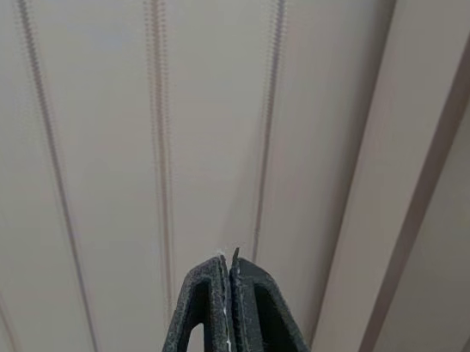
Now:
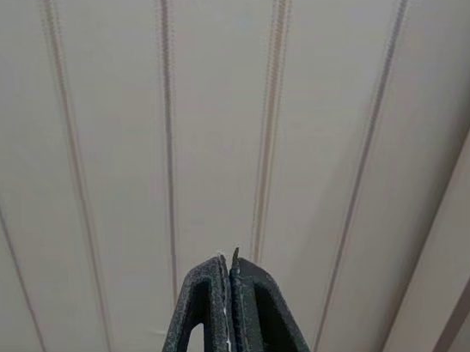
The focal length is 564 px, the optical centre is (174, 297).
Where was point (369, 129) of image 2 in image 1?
[264, 142]
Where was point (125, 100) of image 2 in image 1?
[2, 136]
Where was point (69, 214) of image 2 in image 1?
out of view
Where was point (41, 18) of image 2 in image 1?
out of view
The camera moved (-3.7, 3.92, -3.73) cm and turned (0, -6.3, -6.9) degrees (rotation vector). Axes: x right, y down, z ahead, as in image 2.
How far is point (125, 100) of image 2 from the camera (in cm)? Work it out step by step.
Match in image 1: (2, 136)
Lens distortion: small
Corrected for the turn = (2, 136) rotated by (0, 6.3, 6.9) degrees = (88, 125)
Disparity in x = 88 - 125 = -37 px
Pixels from centre = 88 - 174 = -86 px
Depth = (focal length * move right - pixels from centre * move ahead) / disparity = (564 * (-3.7) - (-86) * (-3.73)) / (-37) = (-2086.8 - 320.78) / (-37) = -2407.58 / (-37) = 65.1 cm
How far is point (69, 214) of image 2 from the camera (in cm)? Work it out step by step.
Match in image 1: out of view, so can't triangulate
Estimated depth: about 77.7 cm
